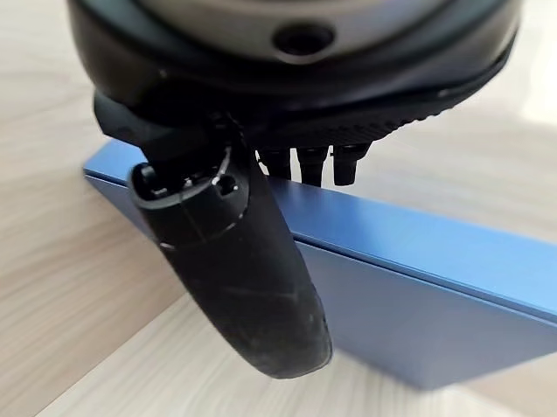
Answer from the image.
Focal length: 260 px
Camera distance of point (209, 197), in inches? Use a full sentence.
The estimated depth of point (209, 197) from the camera is 2.1 in.

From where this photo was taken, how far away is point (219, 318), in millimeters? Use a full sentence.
Seen from the camera, point (219, 318) lies at a depth of 72 mm.

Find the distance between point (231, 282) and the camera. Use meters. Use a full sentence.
Along the camera's viewing axis, point (231, 282) is 0.064 m out.

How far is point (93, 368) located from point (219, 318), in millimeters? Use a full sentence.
Point (93, 368) and point (219, 318) are 281 mm apart.

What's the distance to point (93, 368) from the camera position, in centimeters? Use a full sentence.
The estimated depth of point (93, 368) from the camera is 25.6 cm.

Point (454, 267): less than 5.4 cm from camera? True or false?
False.

